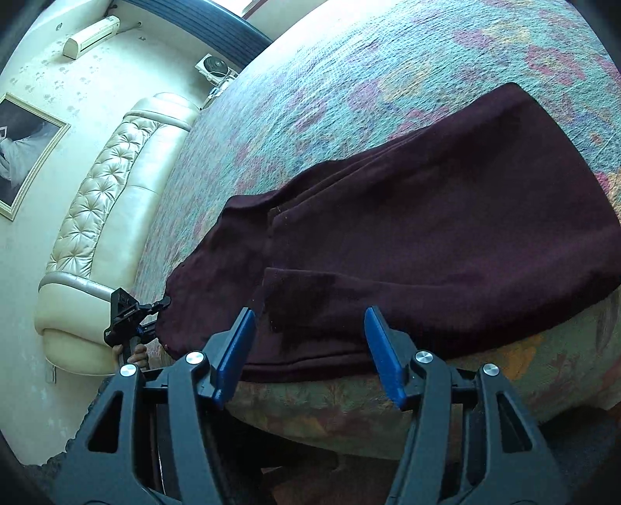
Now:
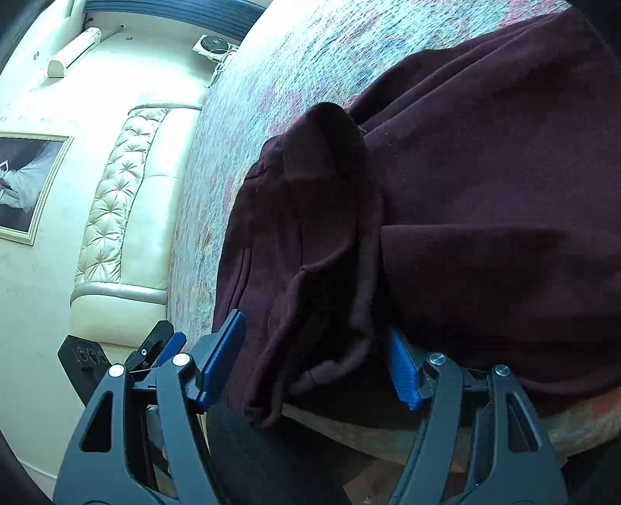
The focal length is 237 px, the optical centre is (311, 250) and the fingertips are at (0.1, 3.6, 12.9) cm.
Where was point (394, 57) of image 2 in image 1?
[318, 155]
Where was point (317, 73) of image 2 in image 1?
[275, 150]
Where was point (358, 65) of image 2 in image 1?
[298, 154]
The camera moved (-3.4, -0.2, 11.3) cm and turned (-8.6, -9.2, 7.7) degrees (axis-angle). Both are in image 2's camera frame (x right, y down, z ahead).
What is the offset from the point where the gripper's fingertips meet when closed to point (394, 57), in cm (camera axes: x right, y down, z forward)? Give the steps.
Same point in image 1: (318, 155)
Lens distortion: too large to triangulate
Depth by eye ~ 13.2 cm
Right of the camera ~ 6.7 cm
Down from the camera ~ -15.3 cm
From the fingertips = (right, down, depth) - fingertips = (6.7, -15.3, 13.2) - (0.1, 3.6, 12.9) = (6.6, -18.9, 0.3) cm
If I closed now, would that point be between the fingertips? no
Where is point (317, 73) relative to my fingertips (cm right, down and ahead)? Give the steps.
Same point in image 1: (275, 150)
Lens distortion: too large to triangulate
Depth by eye ~ 22.0 cm
Right of the camera ~ 0.8 cm
Down from the camera ~ -20.7 cm
From the fingertips = (right, down, depth) - fingertips = (0.8, -20.7, 22.0) - (0.1, 3.6, 12.9) = (0.7, -24.3, 9.1) cm
If I closed now, would that point be between the fingertips? no
